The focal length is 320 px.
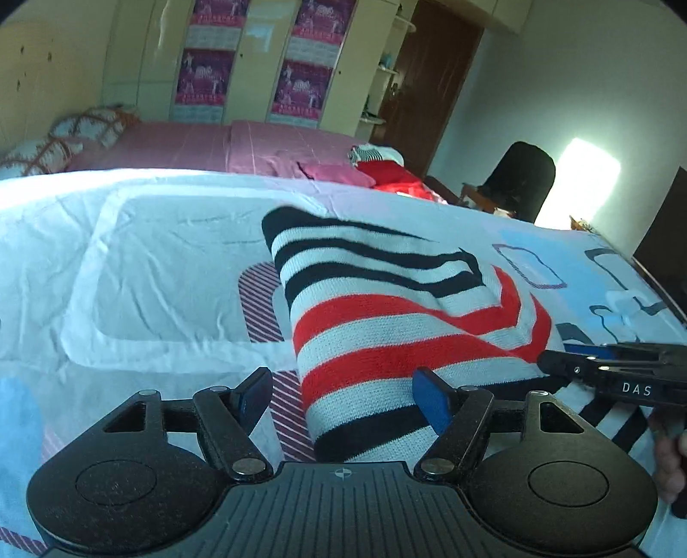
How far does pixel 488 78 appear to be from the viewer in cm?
255.2

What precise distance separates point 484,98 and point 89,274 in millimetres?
3658

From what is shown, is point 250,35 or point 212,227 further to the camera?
point 250,35

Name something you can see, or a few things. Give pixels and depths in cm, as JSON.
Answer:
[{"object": "white patterned bedspread", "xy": [150, 275], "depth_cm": 23.0}]

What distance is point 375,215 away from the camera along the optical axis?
44.8 cm

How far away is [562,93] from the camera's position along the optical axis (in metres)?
1.858

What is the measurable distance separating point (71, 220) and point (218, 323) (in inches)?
8.68

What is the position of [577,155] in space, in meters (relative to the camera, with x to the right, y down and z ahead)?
(1.886, -1.171, 1.906)

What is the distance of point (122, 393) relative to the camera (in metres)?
0.154

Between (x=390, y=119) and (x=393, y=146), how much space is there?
1.059 ft

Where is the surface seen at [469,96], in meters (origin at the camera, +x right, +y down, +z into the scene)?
(1.387, -2.251, 2.860)

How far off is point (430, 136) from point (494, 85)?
0.995 meters

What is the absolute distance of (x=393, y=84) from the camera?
270.8 cm

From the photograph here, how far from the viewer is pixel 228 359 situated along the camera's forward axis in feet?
0.648

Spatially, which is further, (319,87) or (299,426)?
(319,87)

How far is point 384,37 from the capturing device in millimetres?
1957

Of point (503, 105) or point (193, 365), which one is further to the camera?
point (503, 105)

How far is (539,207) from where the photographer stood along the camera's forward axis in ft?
7.594
